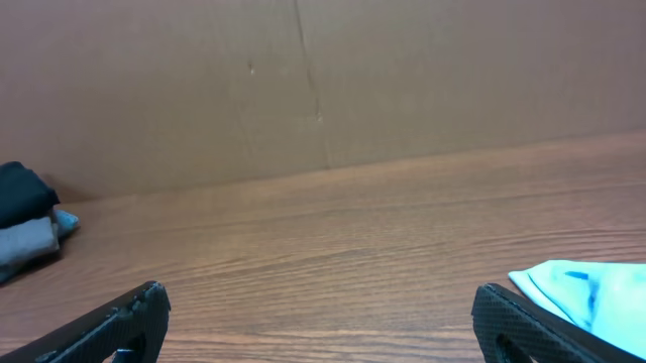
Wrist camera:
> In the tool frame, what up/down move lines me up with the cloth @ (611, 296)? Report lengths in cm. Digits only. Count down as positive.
9.9
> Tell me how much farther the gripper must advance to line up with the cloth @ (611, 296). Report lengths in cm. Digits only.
10.4
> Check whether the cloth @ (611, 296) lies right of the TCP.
Yes
